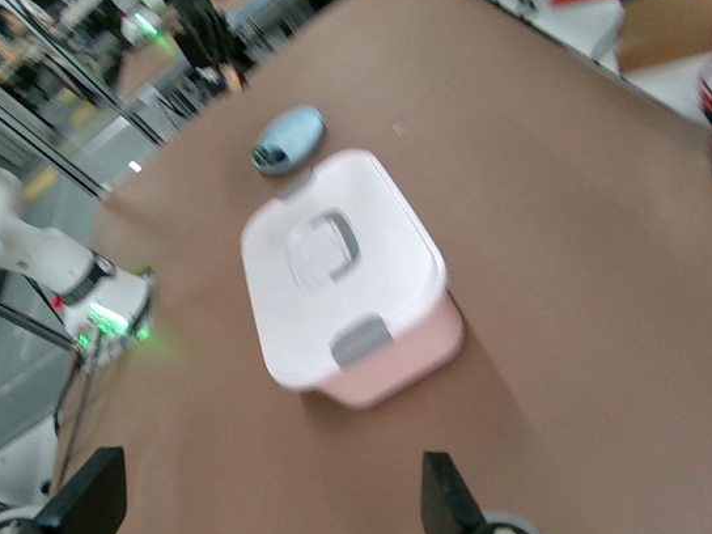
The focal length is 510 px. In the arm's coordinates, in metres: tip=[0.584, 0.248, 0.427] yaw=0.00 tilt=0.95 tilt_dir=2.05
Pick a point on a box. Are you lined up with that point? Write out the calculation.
Box: pixel (356, 316)
Going straight down, the gripper lands: below the picture
Offset right in the picture ≈ -0.103 m
Offset up in the picture ≈ 0.259 m
Picture right, in the arm's axes = (cos(yaw), sin(yaw)) = (cos(0.00), sin(0.00)) = (1.000, 0.000)
Picture up, in the arm's axes = (-sin(yaw), cos(yaw)) = (0.000, 1.000)
Move = offset right × picture right + offset up × picture up = -0.103 × (1.000, 0.000) + 0.259 × (0.000, 1.000) = (-0.103, 0.259) m
New position = tip + move = (0.584, 0.248) + (-0.103, 0.259) = (0.481, 0.507) m
Length of the move = √((-0.103)² + 0.259²) = 0.279 m
Lined up (within 0.02 m)? 0.279 ≥ 0.02, so no
